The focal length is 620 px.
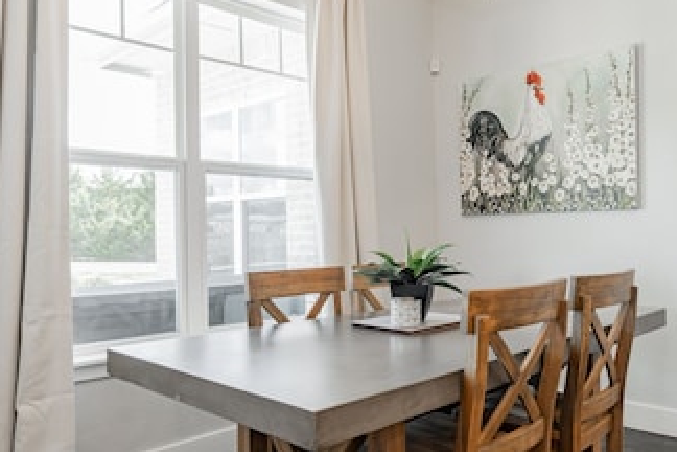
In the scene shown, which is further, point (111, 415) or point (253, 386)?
point (111, 415)

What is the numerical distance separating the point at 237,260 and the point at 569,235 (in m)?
1.89

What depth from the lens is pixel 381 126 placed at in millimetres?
3944

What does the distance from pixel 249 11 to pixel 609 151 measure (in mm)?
2098

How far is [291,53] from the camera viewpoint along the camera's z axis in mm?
3650

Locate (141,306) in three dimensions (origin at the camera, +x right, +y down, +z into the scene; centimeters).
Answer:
(-90, 38, 303)

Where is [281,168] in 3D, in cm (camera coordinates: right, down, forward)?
(-30, -32, 357)

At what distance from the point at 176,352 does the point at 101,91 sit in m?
1.58

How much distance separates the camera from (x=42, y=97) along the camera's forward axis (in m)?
2.47

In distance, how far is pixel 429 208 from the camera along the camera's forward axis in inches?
167

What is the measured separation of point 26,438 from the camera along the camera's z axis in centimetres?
238

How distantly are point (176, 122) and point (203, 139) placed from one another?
156 mm

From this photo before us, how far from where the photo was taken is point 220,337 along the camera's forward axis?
2092mm

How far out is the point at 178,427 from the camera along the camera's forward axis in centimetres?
302

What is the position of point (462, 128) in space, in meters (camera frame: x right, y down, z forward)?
(0.84, -0.65, 4.07)

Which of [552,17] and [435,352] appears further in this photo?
[552,17]

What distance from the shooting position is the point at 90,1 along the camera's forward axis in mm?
2916

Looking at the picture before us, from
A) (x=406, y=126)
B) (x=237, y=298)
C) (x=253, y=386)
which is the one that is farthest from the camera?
(x=406, y=126)

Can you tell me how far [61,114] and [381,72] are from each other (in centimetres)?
202

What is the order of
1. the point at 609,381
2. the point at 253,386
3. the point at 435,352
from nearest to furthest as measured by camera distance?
the point at 253,386
the point at 435,352
the point at 609,381

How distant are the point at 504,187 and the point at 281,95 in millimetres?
1463

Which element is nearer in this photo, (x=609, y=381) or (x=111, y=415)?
(x=609, y=381)

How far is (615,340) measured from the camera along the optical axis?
77.9 inches
